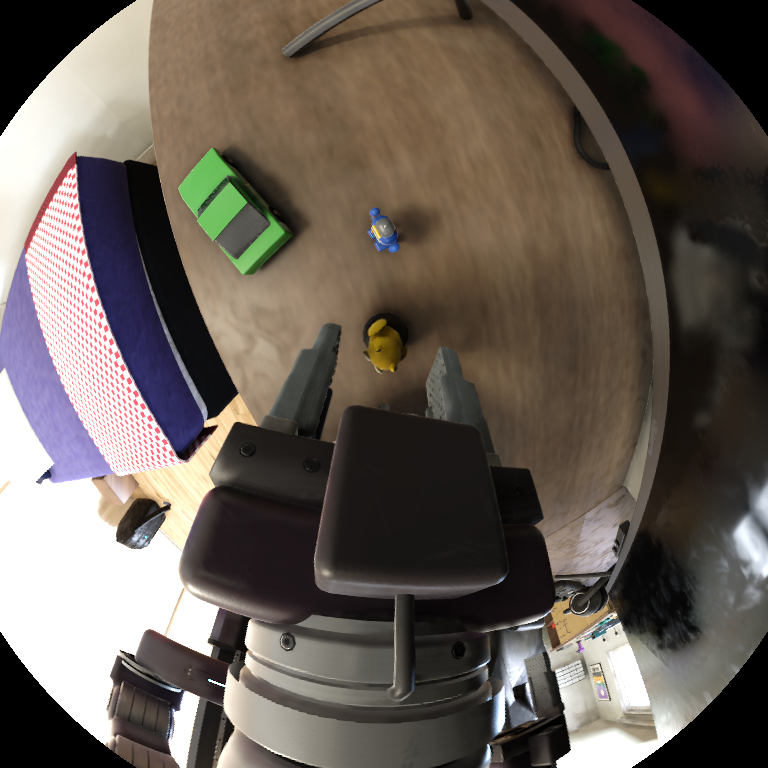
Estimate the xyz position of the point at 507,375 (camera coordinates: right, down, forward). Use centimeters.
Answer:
(9.7, -0.7, 20.2)

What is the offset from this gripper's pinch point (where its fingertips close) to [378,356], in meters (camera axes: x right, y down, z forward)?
(-0.004, 0.002, -0.009)

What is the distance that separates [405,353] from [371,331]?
0.03m

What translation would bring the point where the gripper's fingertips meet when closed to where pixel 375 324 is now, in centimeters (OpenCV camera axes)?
(-0.7, -2.0, 0.6)

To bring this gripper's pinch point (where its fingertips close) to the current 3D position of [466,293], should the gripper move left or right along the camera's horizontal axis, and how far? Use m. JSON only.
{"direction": "right", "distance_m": 0.055}

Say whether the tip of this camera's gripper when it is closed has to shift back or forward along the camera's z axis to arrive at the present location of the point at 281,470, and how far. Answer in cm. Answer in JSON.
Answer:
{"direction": "back", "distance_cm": 9.4}

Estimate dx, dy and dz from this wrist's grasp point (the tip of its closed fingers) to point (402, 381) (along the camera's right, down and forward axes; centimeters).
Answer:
(1.2, 1.5, 4.7)

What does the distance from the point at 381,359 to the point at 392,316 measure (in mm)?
45

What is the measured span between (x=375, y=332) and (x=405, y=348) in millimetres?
24

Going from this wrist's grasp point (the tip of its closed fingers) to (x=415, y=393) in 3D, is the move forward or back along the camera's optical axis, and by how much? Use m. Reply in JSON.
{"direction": "forward", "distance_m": 0.051}

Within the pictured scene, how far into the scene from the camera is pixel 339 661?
2.9 cm

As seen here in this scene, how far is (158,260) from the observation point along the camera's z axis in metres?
0.54

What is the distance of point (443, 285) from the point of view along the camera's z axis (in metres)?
0.17

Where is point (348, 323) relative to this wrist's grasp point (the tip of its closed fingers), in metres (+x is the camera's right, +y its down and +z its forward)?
(-0.026, -0.025, 0.028)

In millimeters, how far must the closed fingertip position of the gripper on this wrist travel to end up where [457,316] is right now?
63

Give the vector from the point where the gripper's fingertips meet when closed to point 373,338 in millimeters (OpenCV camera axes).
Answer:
(-8, -11, 5)

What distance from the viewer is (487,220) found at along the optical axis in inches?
6.00

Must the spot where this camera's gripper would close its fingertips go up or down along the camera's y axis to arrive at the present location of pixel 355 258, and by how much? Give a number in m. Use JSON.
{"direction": "up", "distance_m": 0.065}

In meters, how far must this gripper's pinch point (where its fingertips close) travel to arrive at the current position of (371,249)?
0.07

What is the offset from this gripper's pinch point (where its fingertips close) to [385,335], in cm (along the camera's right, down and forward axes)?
(-0.1, -1.2, 0.2)
